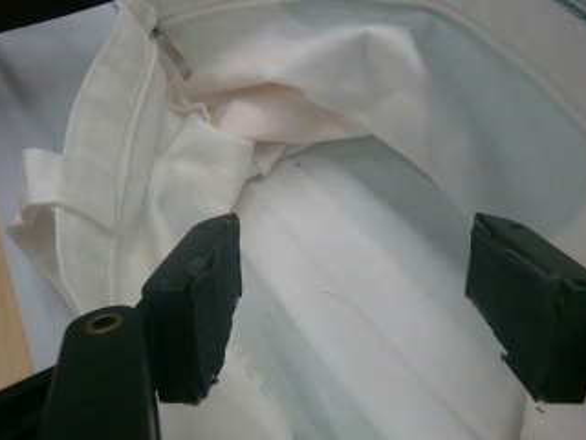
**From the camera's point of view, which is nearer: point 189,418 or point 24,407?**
point 24,407

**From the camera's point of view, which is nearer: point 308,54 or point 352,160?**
point 308,54

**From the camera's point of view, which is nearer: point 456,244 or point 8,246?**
point 456,244

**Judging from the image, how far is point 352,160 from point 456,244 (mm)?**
90 millimetres

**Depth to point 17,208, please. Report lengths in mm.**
300 millimetres

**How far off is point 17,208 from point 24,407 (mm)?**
285 millimetres

